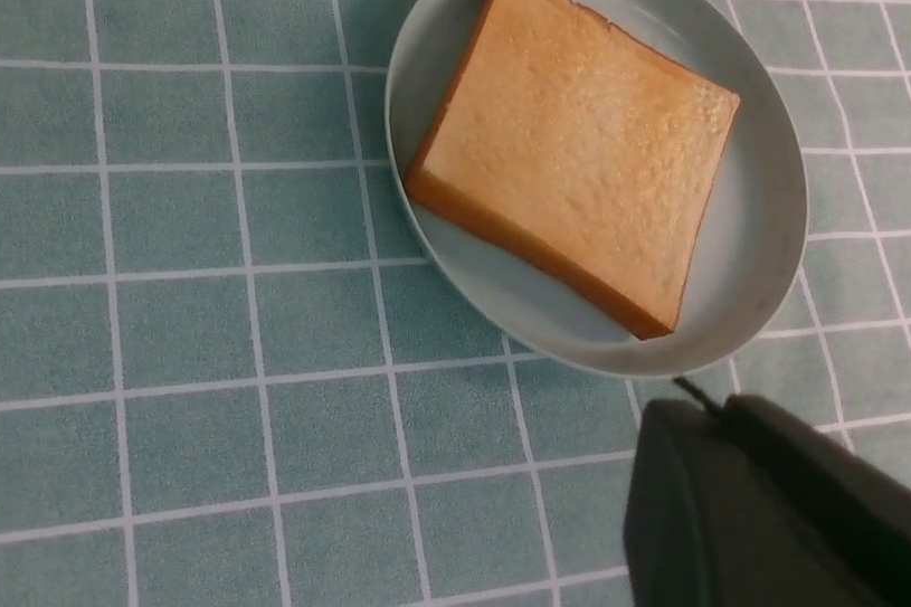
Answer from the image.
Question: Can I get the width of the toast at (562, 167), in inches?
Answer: ~4.4 inches.

